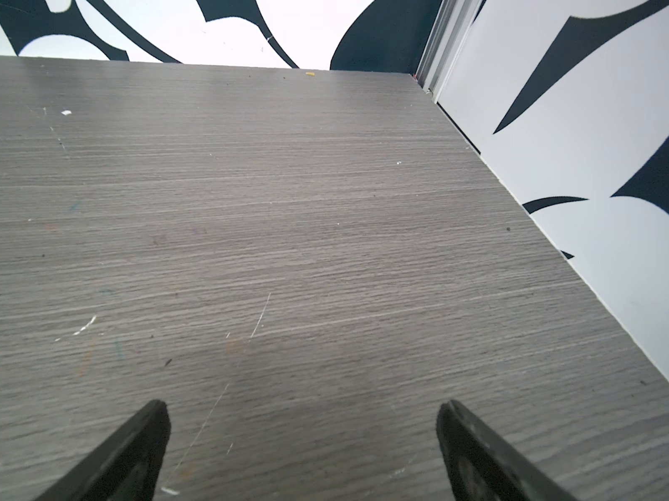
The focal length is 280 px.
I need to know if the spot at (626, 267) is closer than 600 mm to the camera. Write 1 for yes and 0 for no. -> 1
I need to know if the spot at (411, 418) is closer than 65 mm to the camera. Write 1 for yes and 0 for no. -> 0
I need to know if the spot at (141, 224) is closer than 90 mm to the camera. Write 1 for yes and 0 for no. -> 0
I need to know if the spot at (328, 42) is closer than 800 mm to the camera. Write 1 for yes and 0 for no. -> 1
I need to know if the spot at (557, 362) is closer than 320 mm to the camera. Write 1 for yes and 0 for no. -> 1
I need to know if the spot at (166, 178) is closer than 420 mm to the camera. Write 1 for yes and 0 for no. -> 1
